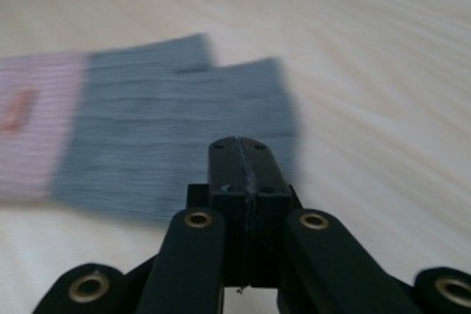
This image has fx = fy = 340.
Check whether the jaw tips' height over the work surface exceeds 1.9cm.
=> yep
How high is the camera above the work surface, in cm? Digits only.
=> 13.8
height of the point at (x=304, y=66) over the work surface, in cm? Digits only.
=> 0.0
